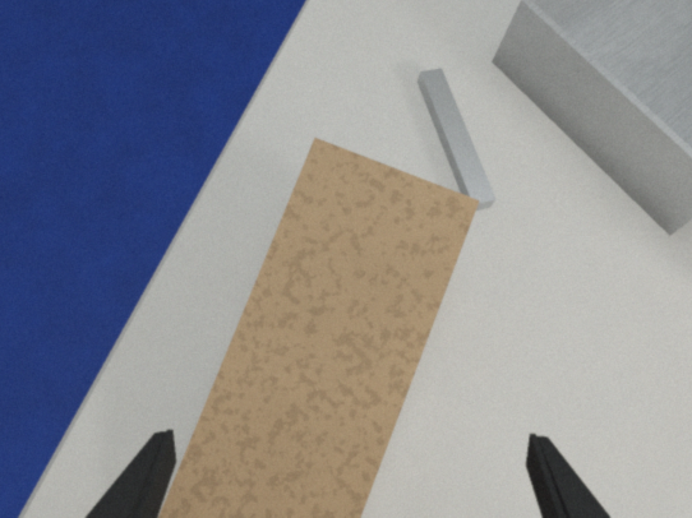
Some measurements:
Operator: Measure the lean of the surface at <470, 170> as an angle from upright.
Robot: 90 degrees
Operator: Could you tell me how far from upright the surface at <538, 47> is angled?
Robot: 0 degrees
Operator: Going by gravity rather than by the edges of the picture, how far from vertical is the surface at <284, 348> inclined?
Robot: 70 degrees
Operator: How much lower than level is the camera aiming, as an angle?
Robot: 67 degrees
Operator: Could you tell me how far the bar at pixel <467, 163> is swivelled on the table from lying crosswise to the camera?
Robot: 74 degrees
